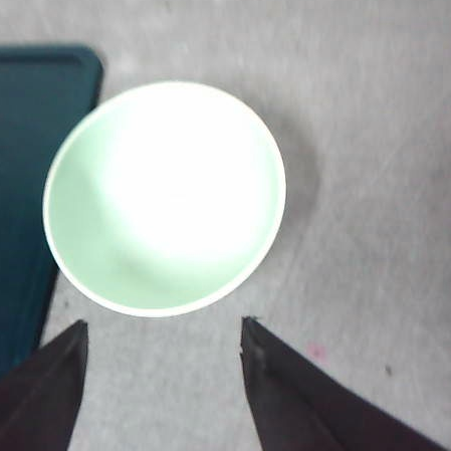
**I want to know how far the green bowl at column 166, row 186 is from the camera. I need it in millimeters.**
308 mm, roughly.

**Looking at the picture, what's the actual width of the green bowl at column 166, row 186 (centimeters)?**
About 13.9 cm across.

